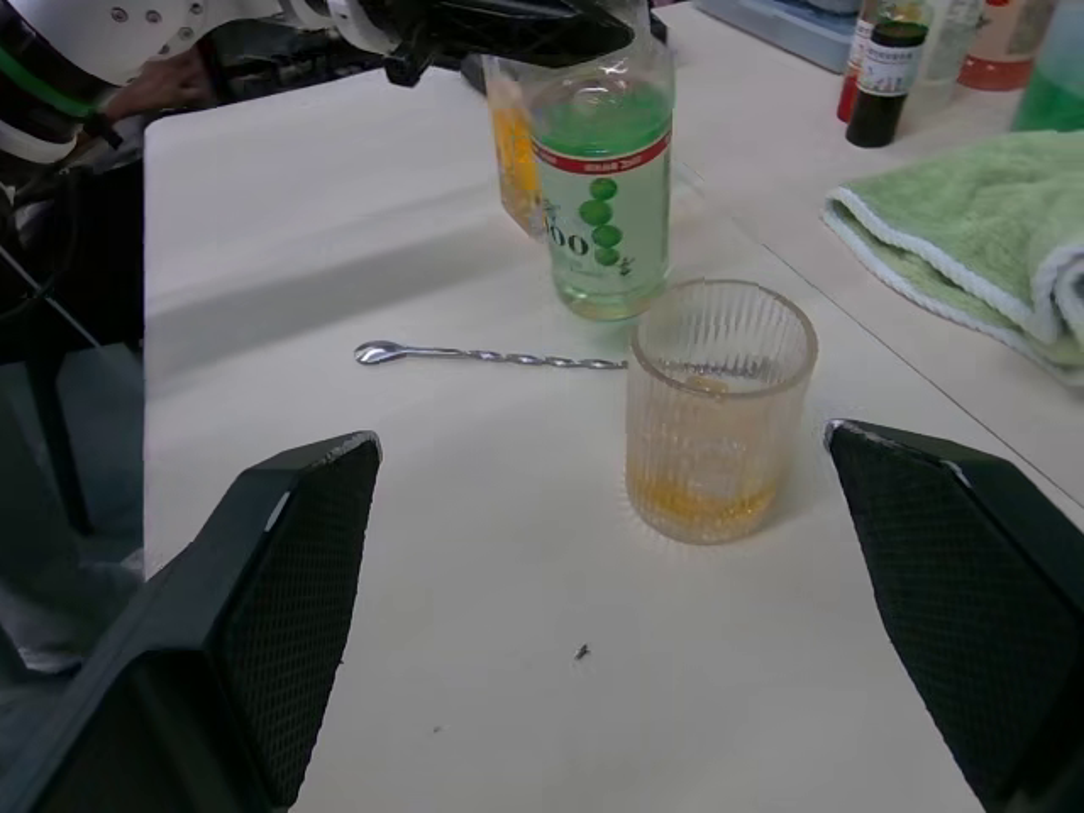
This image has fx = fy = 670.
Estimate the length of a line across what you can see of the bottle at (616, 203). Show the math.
Physical size ≈ 12.8 cm
Edge pixels: (595, 62), (634, 313)
Size in the image = √((634 − 595)² + (313 − 62)²) = 254 px
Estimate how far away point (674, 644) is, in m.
0.267
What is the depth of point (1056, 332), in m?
0.333
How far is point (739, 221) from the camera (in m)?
0.470
